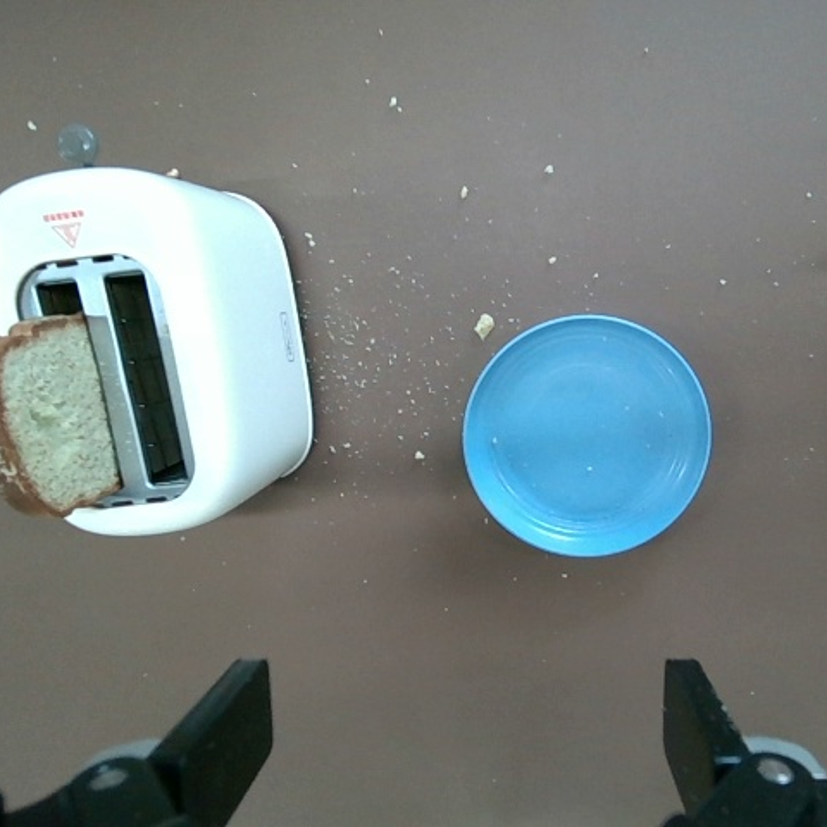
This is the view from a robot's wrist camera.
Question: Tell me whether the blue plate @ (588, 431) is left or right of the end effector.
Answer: right

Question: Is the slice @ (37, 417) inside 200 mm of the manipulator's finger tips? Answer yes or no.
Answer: no

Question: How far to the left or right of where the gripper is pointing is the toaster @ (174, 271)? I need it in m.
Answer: 0.185 m to the left

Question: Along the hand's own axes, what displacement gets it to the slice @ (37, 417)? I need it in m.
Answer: 0.242 m to the left; 0.048 m up; 0.190 m forward

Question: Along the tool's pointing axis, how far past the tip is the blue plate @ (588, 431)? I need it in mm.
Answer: around 392 mm

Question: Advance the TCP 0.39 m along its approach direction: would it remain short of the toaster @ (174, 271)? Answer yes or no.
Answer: no

